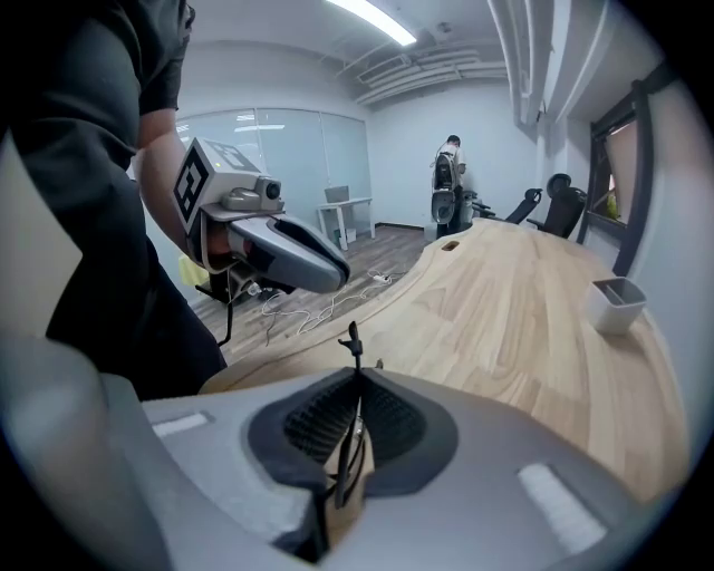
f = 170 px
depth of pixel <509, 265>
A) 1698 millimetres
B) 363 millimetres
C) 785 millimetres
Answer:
B
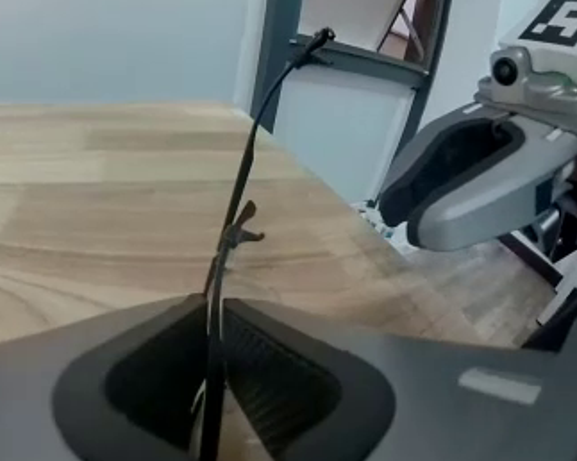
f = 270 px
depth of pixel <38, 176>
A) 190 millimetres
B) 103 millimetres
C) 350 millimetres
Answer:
A
